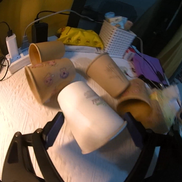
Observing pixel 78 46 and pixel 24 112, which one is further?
pixel 78 46

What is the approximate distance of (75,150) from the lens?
0.401 ft

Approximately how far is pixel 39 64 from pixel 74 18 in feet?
0.743

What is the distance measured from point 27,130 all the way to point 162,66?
3.658 ft

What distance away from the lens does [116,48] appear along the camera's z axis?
0.271 meters

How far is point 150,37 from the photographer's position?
61.4cm

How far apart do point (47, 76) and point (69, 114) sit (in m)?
0.066

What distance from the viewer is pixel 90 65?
170 mm

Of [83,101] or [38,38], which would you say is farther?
[38,38]

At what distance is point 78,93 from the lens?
0.107m

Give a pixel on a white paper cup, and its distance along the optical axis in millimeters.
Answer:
[90,113], 91 millimeters

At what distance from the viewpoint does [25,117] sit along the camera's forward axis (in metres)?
0.122

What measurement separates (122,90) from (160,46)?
3.010 feet

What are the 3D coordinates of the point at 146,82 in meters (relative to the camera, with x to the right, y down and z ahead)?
(0.206, -0.030, 0.272)

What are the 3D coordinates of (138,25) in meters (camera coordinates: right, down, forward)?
(0.501, -0.706, 0.611)

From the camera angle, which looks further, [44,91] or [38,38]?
[38,38]

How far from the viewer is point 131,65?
1.022 ft

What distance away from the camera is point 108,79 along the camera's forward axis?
0.166 meters
